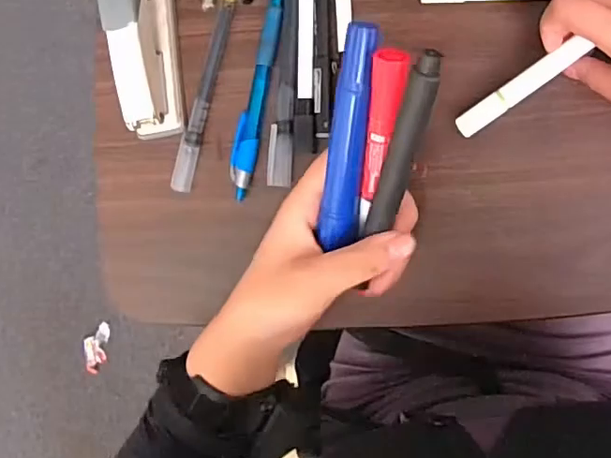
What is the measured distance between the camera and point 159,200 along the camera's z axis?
0.387 meters

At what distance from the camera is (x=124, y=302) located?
414 millimetres

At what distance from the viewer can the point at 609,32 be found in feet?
0.789

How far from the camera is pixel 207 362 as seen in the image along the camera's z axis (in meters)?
0.332

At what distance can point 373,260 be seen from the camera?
0.271 metres

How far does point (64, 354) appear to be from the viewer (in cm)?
133.7

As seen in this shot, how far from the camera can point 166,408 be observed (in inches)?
13.47

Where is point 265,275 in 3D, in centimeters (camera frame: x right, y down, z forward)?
(-2.1, 2.4, 29.8)

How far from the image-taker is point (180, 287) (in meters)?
0.396

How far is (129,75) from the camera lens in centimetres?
34.4
